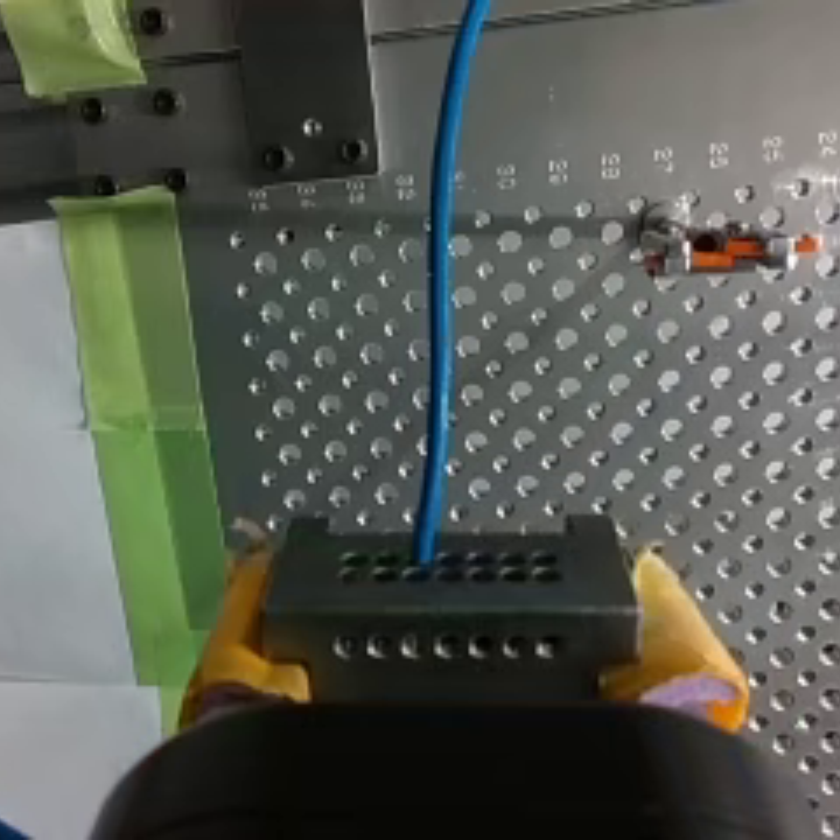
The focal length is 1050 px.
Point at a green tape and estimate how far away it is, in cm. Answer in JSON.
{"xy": [120, 232], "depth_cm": 43.1}
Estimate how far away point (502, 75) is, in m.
0.401
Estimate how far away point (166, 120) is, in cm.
41.8
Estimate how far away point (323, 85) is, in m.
0.405
